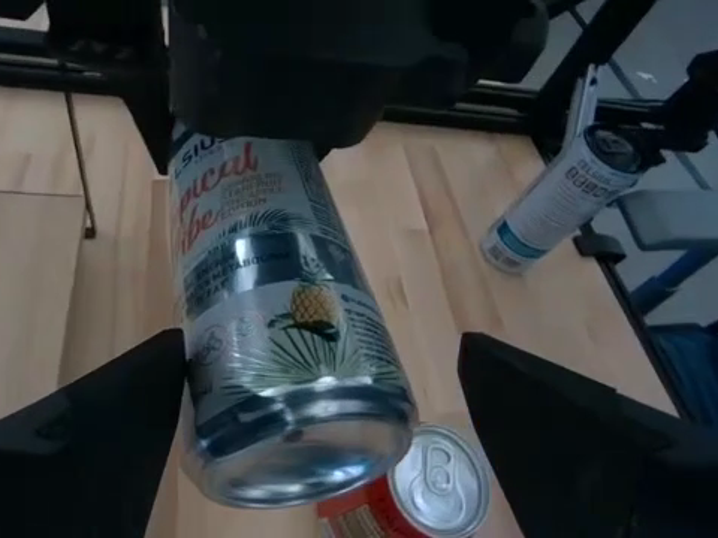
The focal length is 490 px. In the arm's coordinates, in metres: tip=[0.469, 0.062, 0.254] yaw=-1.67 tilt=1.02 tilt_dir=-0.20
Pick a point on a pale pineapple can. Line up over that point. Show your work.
Pale pineapple can: pixel (277, 322)
Where the gripper would land: (336, 357)
Offset right in the picture ≈ -0.015 m
Offset up in the picture ≈ 0.006 m
Picture right, in the arm's axes = (cos(yaw), sin(yaw)) = (cos(-1.67), sin(-1.67)) = (-0.099, -0.995)
Picture up, in the arm's axes = (-sin(yaw), cos(yaw)) = (0.995, -0.099)
Move = offset right × picture right + offset up × picture up = -0.015 × (-0.099, -0.995) + 0.006 × (0.995, -0.099) = (0.007, 0.014) m
New position = tip + move = (0.469, 0.062) + (0.007, 0.014) = (0.476, 0.076) m
Distance to move = √(0.007² + 0.014²) = 0.016 m
Lined up already (within 0.02 m)? 0.016 < 0.02, so yes
